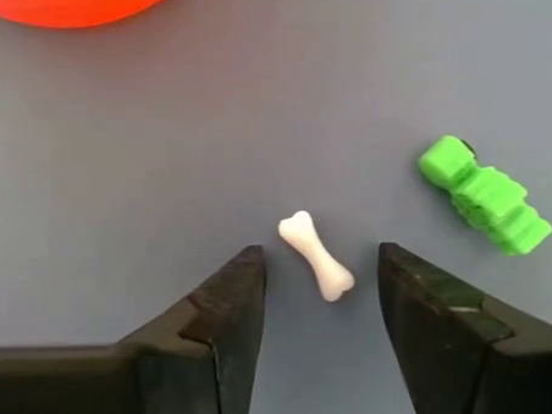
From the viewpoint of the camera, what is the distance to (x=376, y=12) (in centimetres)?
11.0

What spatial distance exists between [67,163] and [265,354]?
7.6 cm

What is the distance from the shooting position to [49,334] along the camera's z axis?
0.355ft

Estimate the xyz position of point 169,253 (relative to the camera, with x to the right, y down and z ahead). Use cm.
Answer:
(-2.9, 1.3, 10.8)

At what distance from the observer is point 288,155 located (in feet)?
0.36

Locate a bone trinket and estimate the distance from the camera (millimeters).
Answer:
[316, 255], 105 millimeters

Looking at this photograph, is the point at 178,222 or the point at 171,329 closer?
the point at 171,329

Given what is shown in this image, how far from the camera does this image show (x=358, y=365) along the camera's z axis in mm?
106

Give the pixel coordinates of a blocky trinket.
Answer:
(485,202)

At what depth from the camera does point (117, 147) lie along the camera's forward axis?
11.0 cm

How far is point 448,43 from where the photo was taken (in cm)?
10.9

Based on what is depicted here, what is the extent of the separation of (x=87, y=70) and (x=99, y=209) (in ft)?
0.13

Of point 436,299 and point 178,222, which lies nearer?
point 436,299

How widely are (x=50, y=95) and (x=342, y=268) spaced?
9.4 cm

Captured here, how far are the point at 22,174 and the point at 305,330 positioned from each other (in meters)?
0.09

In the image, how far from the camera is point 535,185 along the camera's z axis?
0.352ft

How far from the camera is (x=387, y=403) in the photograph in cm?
10.6

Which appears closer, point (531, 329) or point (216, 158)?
point (531, 329)

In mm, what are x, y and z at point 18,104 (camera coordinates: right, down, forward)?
(-72, -29, 111)
